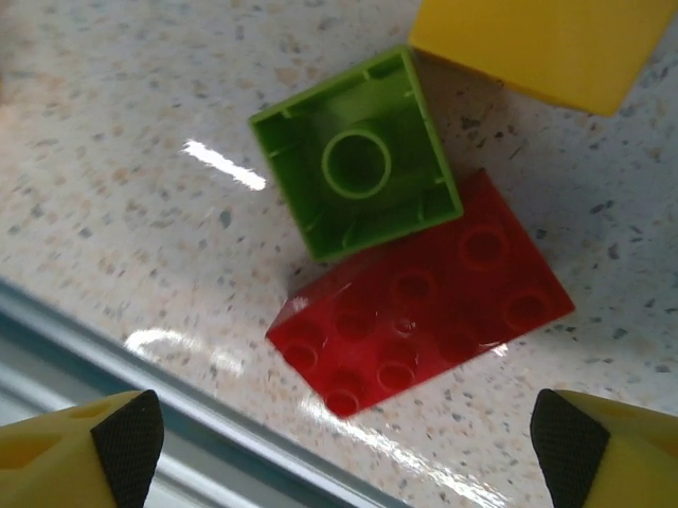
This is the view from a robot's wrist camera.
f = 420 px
<question>How far does the red brick @ 424,296 lie from the point of view of this shot? A rough figure will do.</question>
<answer>roughly 87mm</answer>
<question>Quick one: depth of the green brick @ 358,153? A rough figure will do.</question>
<answer>roughly 87mm</answer>
<question>whats closer to the camera pixel 3,392 or pixel 506,394</question>
<answer>pixel 506,394</answer>
<question>what is distance of pixel 241,150 to the camera
A rough figure will do.</question>
<answer>roughly 105mm</answer>
<question>The red brick @ 424,296 from the green brick @ 358,153, distance? A rough figure will do.</question>
<answer>roughly 33mm</answer>
<question>Pixel 122,294 or pixel 439,70: which one is farther away from the camera?</question>
<answer>pixel 122,294</answer>
<question>Looking at this photo, what's the depth of pixel 603,339? A rough figure will do.</question>
<answer>roughly 105mm</answer>
